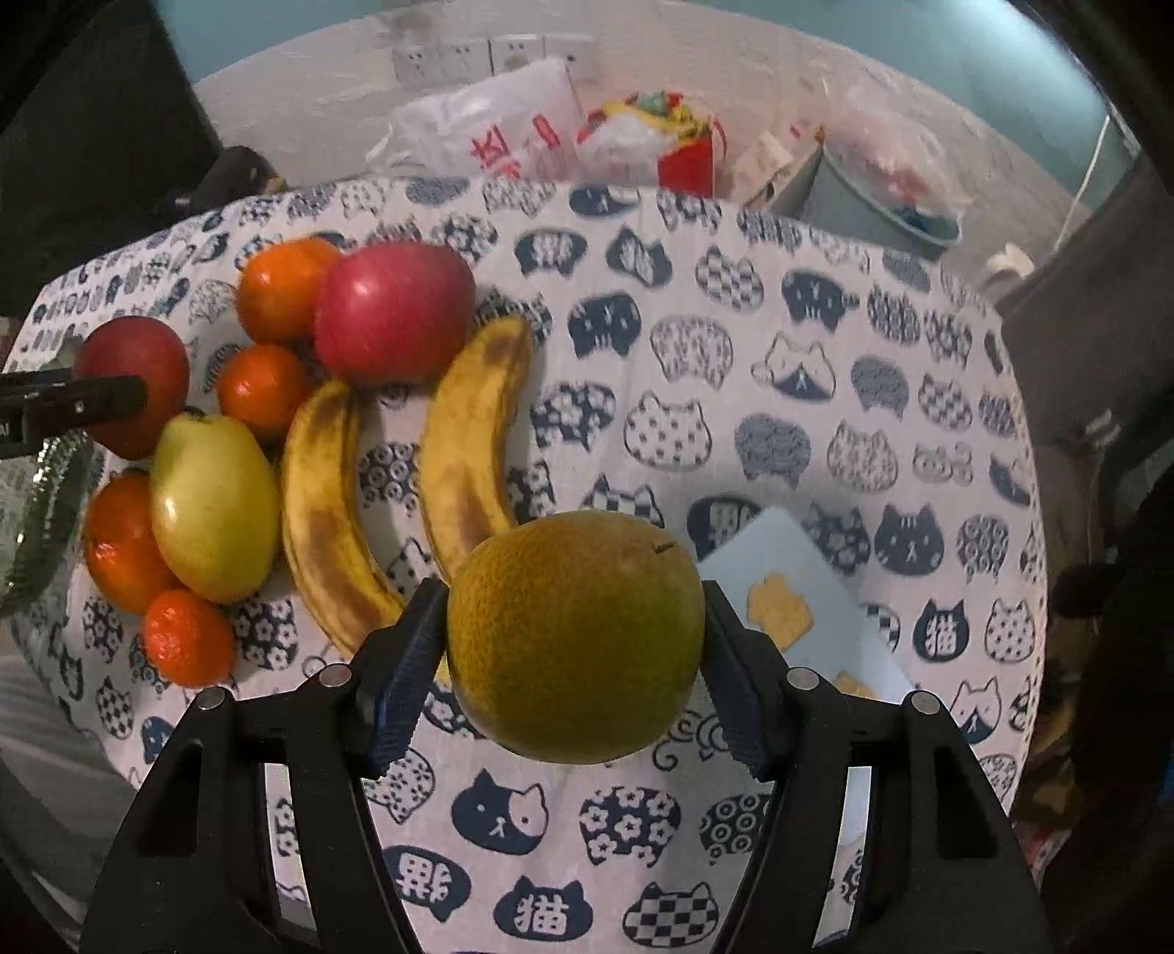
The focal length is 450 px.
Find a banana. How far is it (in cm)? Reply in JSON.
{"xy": [462, 481], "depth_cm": 16.5}
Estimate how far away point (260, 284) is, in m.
0.167
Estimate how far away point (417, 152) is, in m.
0.532
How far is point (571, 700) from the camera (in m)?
0.084
